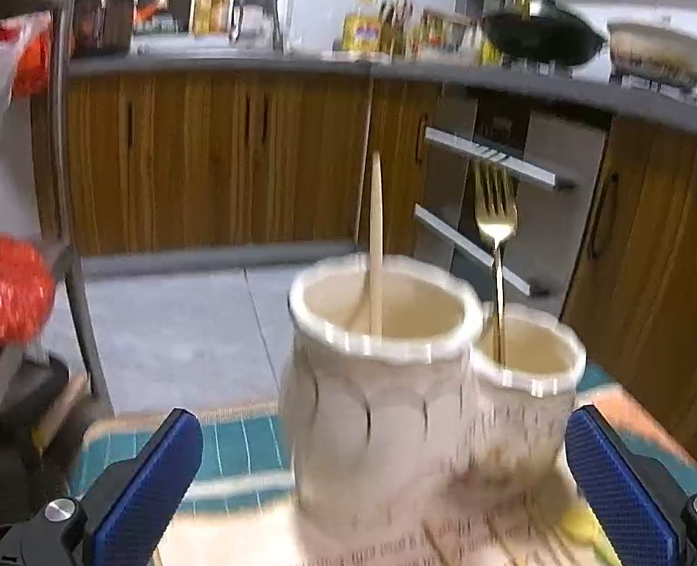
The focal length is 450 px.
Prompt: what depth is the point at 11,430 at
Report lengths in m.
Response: About 0.56 m.

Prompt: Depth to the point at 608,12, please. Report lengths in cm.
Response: 108 cm.

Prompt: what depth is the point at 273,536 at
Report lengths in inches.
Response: Maybe 8 in.

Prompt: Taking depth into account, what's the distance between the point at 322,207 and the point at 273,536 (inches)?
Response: Straight line: 59 in.

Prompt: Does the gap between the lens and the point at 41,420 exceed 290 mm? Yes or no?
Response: Yes

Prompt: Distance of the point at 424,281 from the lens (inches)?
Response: 9 in, roughly.

